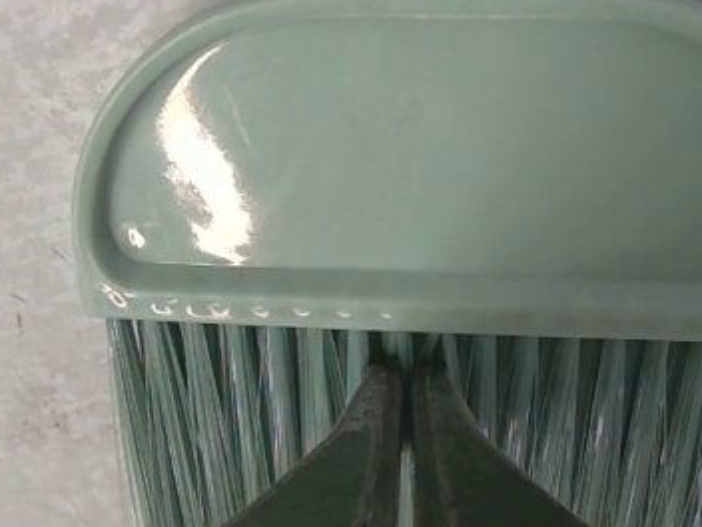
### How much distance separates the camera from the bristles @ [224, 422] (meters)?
about 0.155 meters

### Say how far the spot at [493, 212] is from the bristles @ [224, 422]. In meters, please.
about 0.062 meters

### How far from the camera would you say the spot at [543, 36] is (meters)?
about 0.117 meters

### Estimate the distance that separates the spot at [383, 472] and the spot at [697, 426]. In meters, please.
about 0.071 meters

